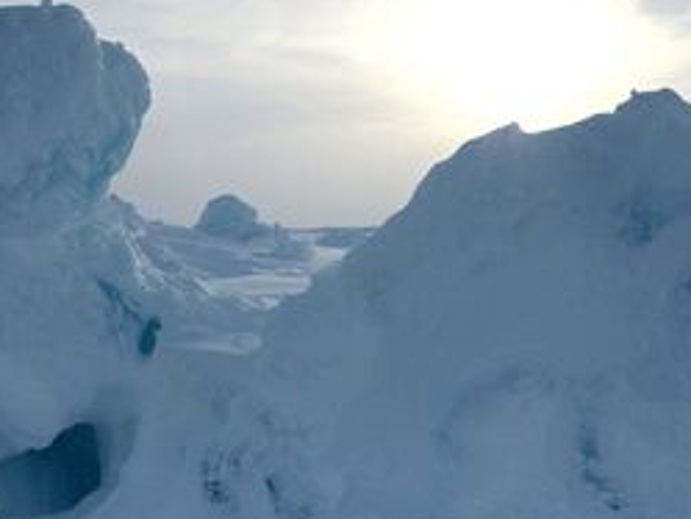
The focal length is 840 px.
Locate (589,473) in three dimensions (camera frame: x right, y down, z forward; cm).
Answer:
(134, 118, 469)

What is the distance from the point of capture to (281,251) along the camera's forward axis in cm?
2146

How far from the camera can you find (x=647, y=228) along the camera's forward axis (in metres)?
5.29

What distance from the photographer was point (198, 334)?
6.21 metres

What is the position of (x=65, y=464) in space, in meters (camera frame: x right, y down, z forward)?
(-2.21, 1.62, 6.45)

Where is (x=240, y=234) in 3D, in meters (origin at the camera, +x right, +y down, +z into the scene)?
(-3.16, -0.74, 24.95)

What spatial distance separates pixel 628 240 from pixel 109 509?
11.9 feet

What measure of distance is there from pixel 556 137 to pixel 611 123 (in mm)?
342

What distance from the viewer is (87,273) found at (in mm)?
6075

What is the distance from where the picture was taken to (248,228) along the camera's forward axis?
2513 cm

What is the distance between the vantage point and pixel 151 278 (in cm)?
661

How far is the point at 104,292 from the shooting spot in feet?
20.1

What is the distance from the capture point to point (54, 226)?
6.16 m

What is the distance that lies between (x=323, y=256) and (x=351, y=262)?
55.2ft

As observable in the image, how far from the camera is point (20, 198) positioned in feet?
19.7
